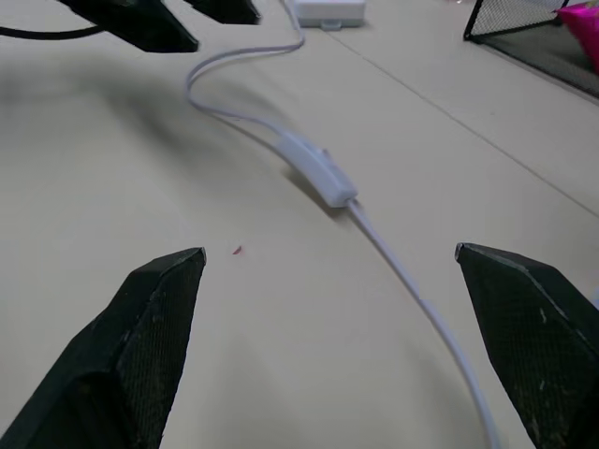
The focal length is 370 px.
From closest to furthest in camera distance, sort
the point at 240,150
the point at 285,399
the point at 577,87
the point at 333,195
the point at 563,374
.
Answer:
the point at 563,374 < the point at 285,399 < the point at 333,195 < the point at 240,150 < the point at 577,87

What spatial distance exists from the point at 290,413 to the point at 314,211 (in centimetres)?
12.4

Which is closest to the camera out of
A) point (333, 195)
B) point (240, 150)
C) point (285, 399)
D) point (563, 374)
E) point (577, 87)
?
point (563, 374)

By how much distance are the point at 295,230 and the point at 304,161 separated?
0.044 meters

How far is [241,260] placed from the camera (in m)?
0.196

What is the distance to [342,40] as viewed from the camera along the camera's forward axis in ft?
1.378

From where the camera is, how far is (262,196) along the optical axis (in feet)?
0.761

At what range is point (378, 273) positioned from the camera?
0.198 meters

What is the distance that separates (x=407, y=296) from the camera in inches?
7.42

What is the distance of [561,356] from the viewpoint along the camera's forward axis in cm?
6.3

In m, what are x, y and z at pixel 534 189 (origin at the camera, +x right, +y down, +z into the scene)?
(0.175, -0.025, 0.266)

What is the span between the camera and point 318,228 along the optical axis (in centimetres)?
21.7

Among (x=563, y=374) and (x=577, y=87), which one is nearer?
(x=563, y=374)

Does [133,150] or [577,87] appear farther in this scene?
[577,87]

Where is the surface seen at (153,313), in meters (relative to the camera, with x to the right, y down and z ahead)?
(-0.026, 0.017, 0.068)

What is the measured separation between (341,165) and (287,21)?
27.6cm

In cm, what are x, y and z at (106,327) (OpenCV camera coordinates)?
(-3.2, 1.8, 6.2)

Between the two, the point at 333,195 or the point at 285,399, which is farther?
the point at 333,195

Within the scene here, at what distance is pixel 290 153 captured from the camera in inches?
9.11

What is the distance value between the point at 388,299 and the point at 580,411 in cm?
12.7

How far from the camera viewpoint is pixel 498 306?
0.082 meters

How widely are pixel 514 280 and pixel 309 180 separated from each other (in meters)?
0.158

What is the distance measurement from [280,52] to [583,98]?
1.033 ft
